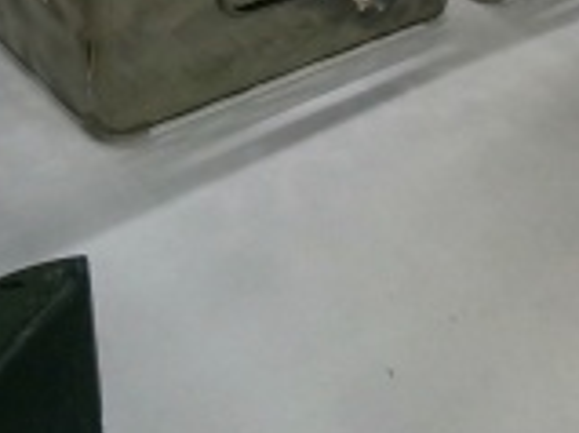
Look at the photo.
Input: does the camera sit more than 0.12 m from point (x=369, y=201)
Write 1 for yes and 0 for no.
Output: 1
Input: does the camera sit more than 0.33 m from point (x=202, y=16)
Write 1 for yes and 0 for no.
Output: 0
Input: does the camera sit more than 0.5 m from point (x=336, y=201)
Write 1 for yes and 0 for no.
Output: 0
Input: does the camera sit more than 0.3 m from point (x=293, y=34)
Write 1 for yes and 0 for no.
Output: 0
Input: does the camera sit more than 0.39 m from point (x=111, y=281)
Write 1 for yes and 0 for no.
Output: 0
